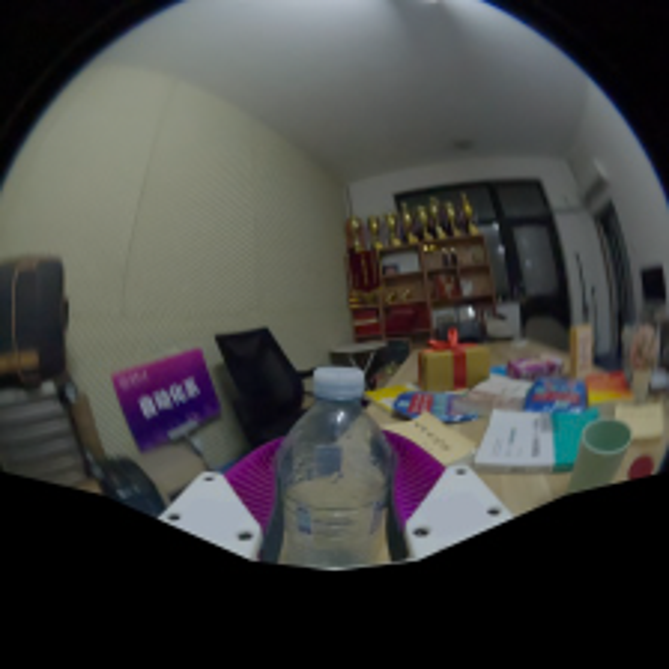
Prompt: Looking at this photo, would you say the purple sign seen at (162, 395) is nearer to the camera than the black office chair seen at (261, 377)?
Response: yes

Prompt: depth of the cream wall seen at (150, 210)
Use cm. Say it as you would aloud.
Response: one hundred thirteen centimetres

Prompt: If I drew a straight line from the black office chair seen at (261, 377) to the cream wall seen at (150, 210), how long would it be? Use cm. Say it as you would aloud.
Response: one hundred twenty-eight centimetres

